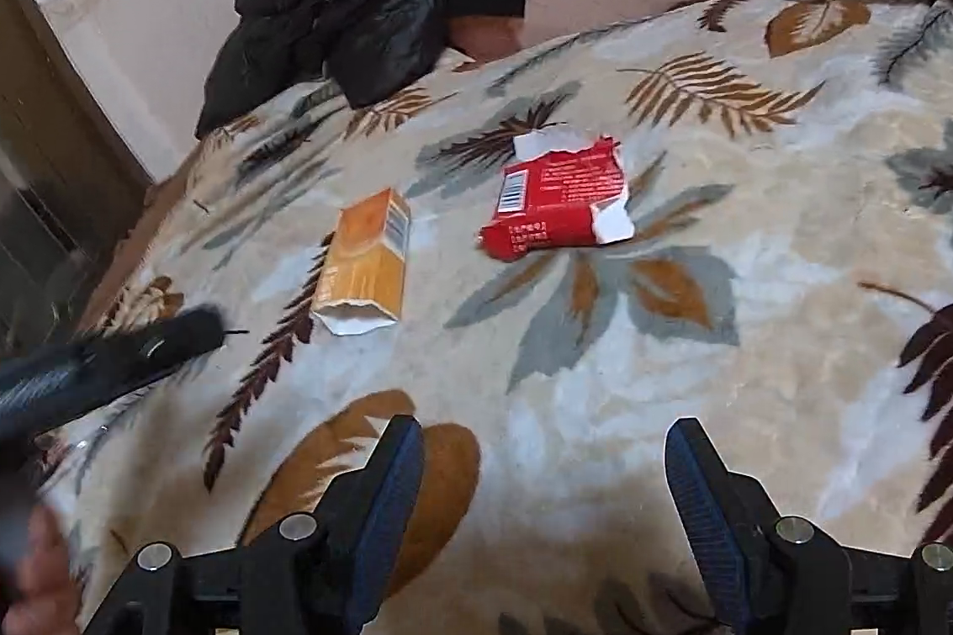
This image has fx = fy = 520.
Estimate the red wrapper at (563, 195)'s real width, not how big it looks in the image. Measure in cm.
Around 7.8 cm across.
